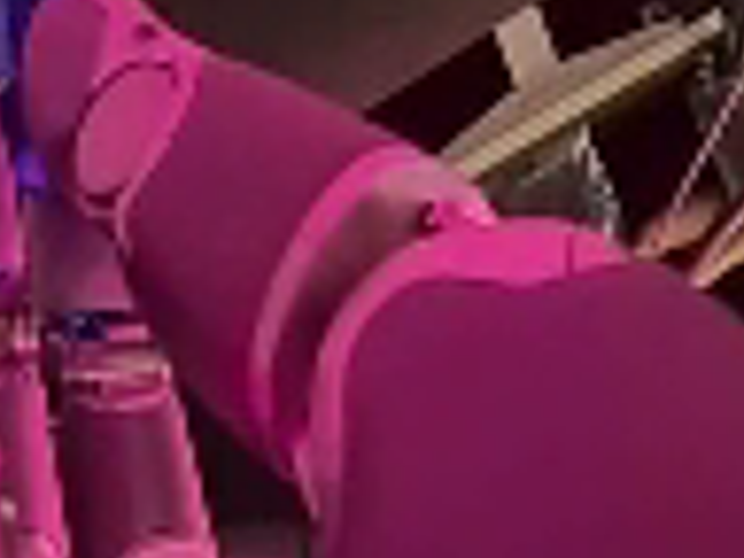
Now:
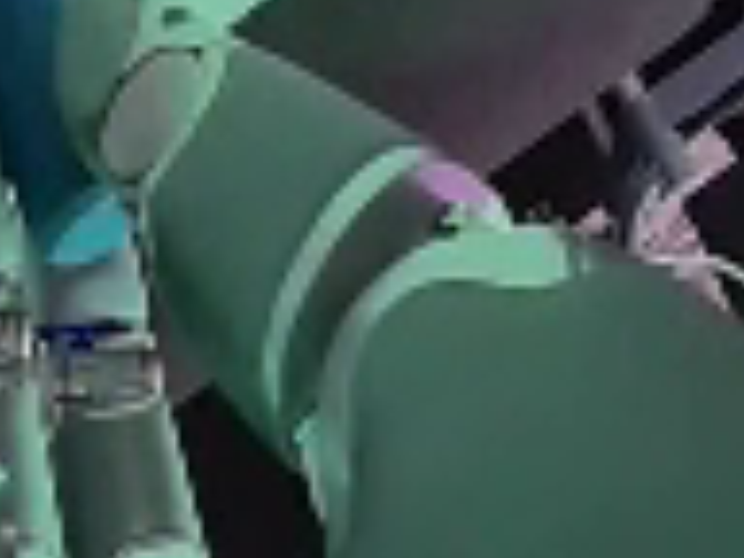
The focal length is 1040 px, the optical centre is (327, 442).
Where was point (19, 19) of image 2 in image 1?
moved
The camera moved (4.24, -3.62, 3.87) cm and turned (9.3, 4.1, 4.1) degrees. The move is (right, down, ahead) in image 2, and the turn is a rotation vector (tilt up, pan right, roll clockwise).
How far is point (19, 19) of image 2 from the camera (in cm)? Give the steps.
In image 1: it moved, so can't triangulate
Depth by eye ≈ 11.8 cm
